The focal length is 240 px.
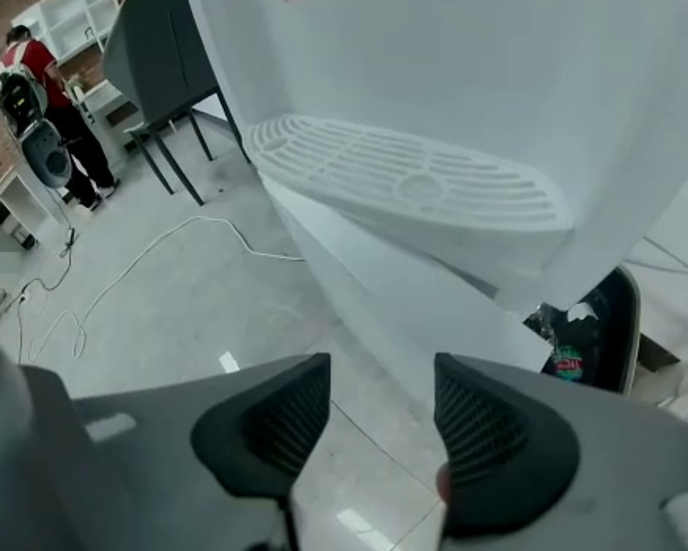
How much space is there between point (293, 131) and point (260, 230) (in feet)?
2.296

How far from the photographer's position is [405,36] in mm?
70

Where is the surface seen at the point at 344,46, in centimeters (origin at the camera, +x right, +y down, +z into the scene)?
(-0.4, -11.9, 9.1)

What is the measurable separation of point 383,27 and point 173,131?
291.9cm

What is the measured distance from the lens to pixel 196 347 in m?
0.609

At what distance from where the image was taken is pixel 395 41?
0.243ft

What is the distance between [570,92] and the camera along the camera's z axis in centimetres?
4.4

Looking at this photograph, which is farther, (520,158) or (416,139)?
(416,139)

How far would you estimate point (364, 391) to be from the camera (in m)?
0.475

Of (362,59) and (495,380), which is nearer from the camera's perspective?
(495,380)

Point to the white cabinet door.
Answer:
(381,293)

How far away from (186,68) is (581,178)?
1075 mm

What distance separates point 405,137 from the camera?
10.8 cm

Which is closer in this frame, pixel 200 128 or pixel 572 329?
pixel 572 329

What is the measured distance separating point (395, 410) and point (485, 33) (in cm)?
53.1

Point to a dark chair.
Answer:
[169,57]

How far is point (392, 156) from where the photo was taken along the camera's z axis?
0.341 ft

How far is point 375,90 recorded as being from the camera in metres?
0.101

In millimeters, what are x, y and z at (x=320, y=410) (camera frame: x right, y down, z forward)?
(-12, 61, 104)
